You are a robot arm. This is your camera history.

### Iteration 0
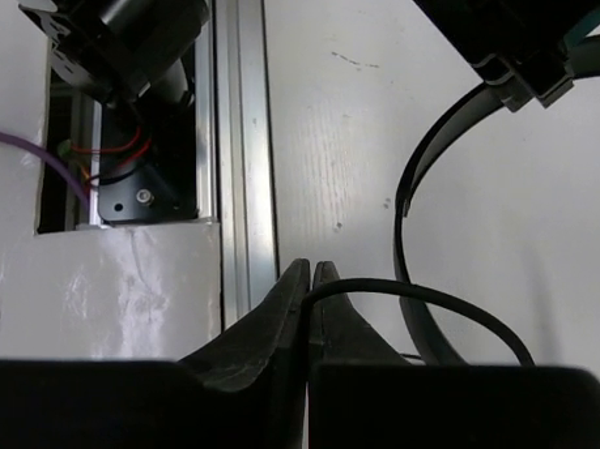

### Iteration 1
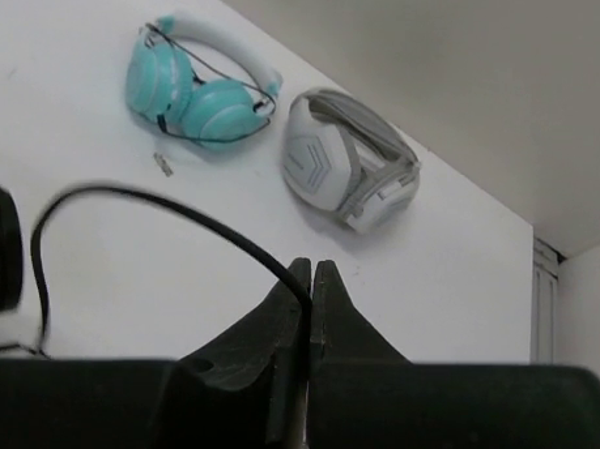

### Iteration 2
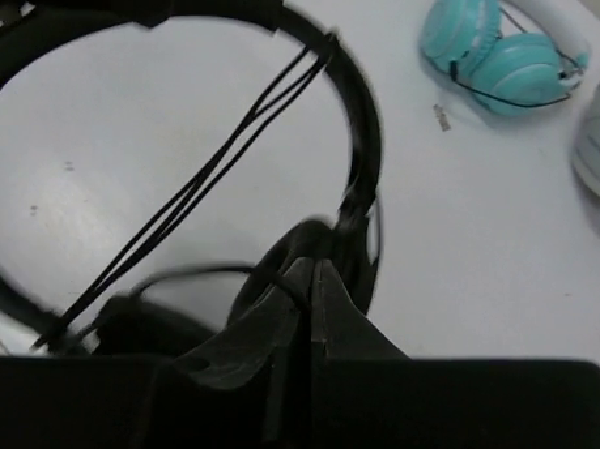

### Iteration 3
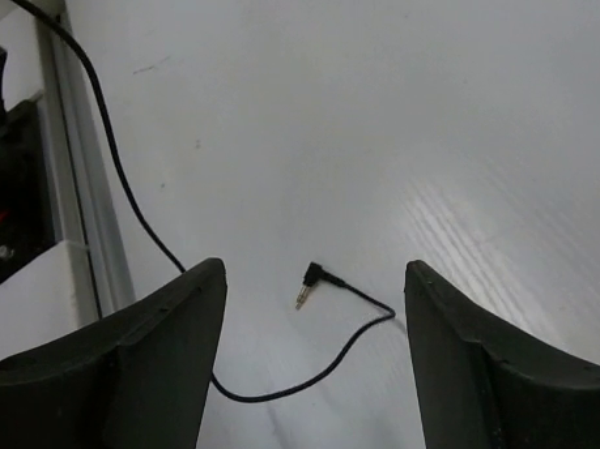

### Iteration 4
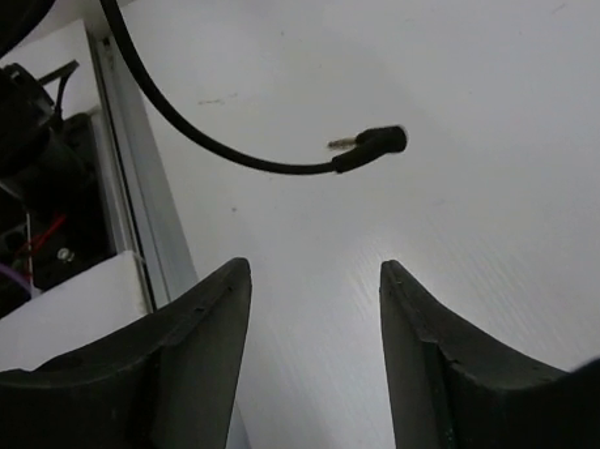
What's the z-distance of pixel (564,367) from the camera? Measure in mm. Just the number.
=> 281
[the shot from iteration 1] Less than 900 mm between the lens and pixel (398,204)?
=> yes
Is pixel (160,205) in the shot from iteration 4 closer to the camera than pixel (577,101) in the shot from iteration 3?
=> no
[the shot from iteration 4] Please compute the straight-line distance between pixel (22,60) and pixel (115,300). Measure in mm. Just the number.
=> 406
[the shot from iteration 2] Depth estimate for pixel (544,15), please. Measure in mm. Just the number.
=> 571
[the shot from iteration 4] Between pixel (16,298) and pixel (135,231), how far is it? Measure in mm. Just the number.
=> 109
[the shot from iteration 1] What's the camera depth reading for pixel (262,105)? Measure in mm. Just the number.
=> 649
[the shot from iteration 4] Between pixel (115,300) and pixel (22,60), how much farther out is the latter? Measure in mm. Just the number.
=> 241
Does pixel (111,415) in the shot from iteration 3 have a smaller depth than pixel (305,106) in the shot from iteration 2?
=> yes
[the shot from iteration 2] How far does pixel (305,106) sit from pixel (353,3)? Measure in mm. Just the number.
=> 148
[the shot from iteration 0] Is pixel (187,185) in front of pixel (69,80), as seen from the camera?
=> no
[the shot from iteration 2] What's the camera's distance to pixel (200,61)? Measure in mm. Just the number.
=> 459
